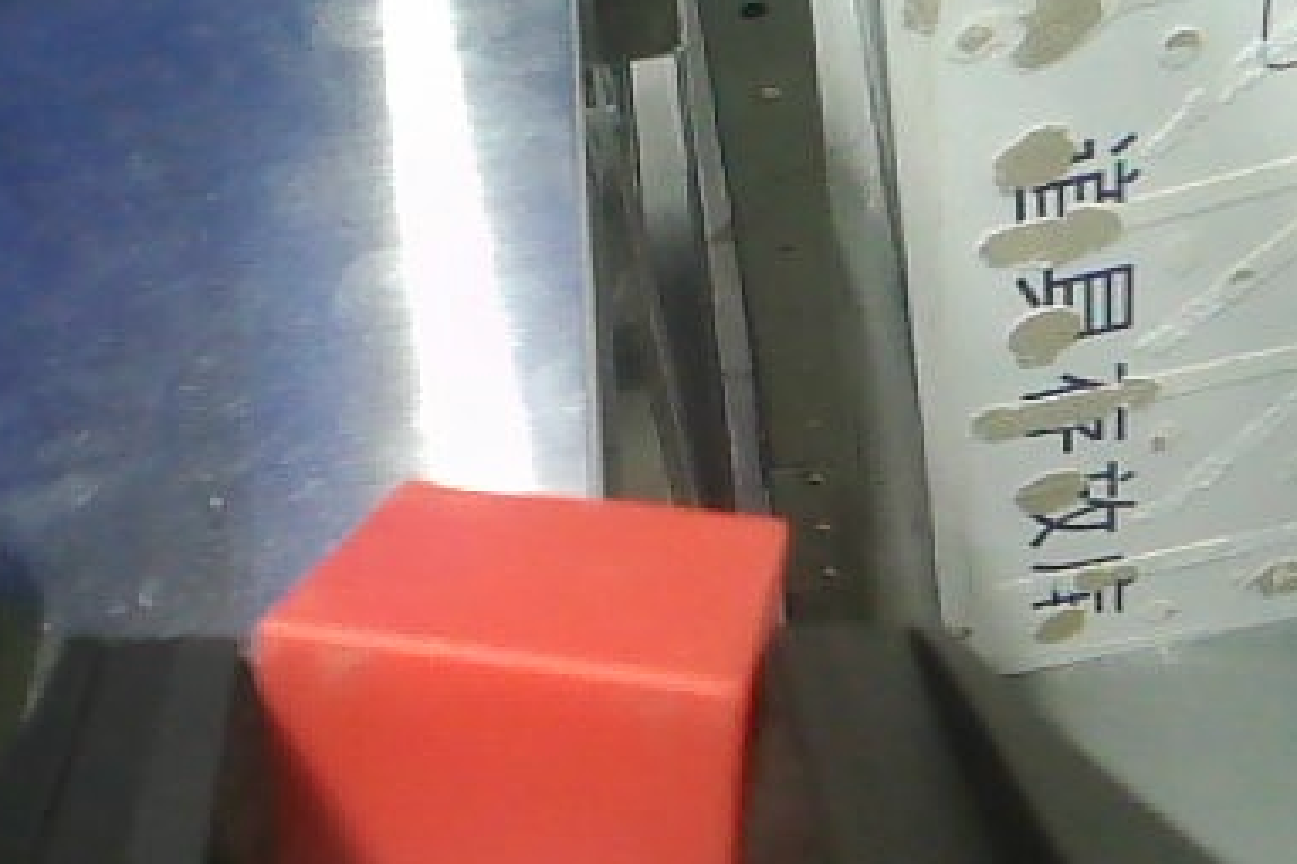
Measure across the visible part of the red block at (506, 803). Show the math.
Actual span ~ 3.0 cm
Edge pixels: (275, 780), (743, 828)
Apparent span = sqrt((743 - 275)**2 + (828 - 780)**2) = 470 px
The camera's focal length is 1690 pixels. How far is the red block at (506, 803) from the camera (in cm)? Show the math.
Distance from the camera = focal length * actual span / apparent span = 1690 * 3.0 / 470 = 10.8 cm
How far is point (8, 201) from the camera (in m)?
0.46
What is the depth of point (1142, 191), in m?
0.88
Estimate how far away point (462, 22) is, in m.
0.47
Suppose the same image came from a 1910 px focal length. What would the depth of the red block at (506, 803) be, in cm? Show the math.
Distance from the camera = focal length * actual span / apparent span = 1910 * 3.0 / 470 = 12.2 cm
